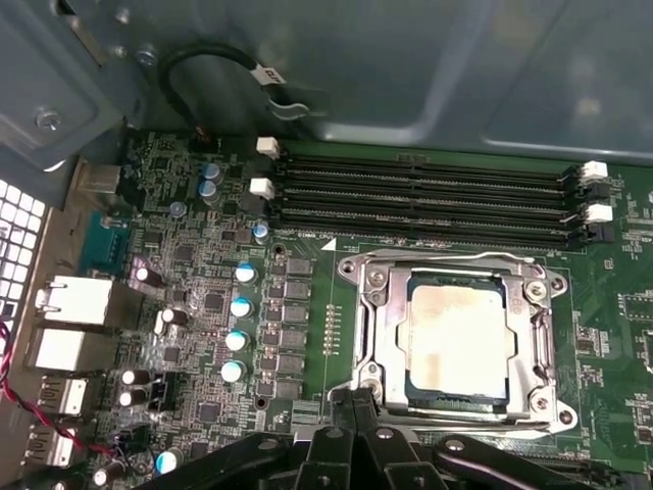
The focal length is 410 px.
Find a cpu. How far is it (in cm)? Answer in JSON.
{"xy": [456, 342], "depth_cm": 16.6}
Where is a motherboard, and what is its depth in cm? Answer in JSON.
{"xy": [307, 307], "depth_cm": 17.6}
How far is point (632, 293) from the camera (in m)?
0.180
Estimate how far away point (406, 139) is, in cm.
19.8
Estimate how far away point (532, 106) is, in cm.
16.4
